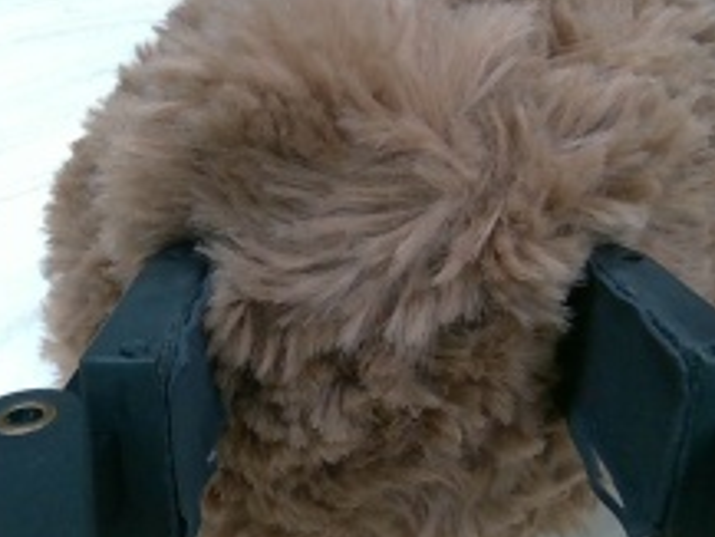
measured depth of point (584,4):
97 millimeters.
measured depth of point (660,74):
96 millimeters.
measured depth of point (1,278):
204 millimeters.
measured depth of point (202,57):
91 millimeters.
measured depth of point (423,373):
92 millimeters.
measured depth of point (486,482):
105 millimeters.
